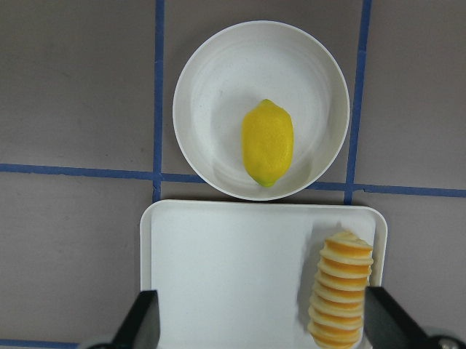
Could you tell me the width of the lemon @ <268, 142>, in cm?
5.5 cm
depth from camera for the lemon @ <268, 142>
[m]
0.353 m
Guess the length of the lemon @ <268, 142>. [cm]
9.8 cm
